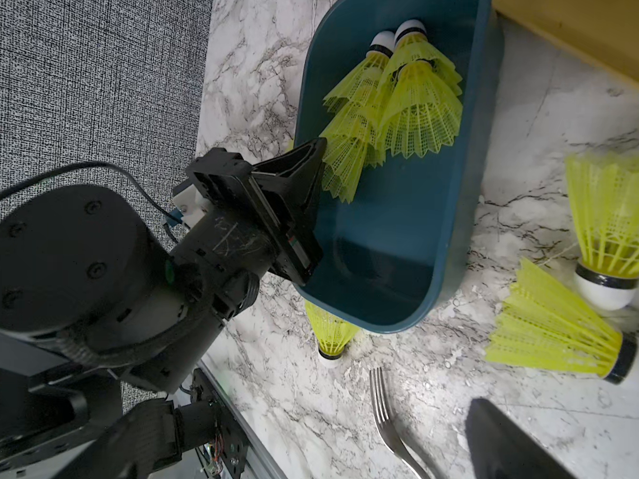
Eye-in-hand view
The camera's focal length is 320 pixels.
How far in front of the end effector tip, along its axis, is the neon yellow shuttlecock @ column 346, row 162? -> 205mm
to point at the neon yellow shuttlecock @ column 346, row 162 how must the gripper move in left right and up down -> right: 29mm, up: 25mm
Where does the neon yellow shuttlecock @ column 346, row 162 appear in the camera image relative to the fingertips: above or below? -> above
